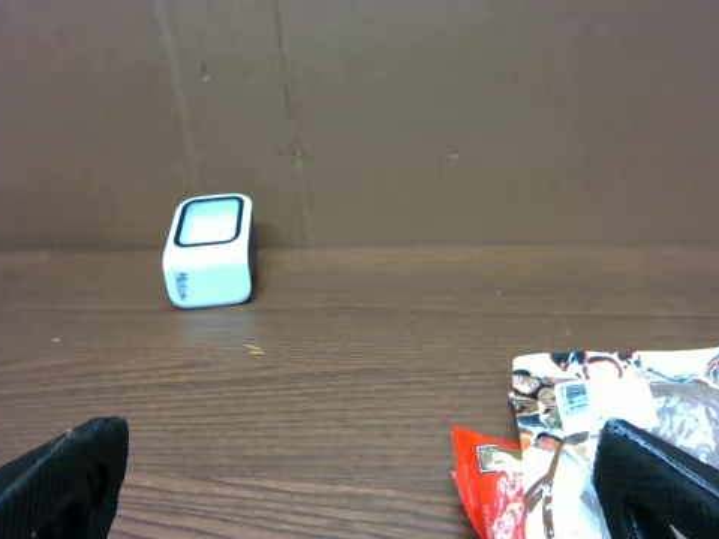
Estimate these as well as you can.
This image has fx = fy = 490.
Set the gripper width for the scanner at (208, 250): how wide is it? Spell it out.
Ninety-five millimetres
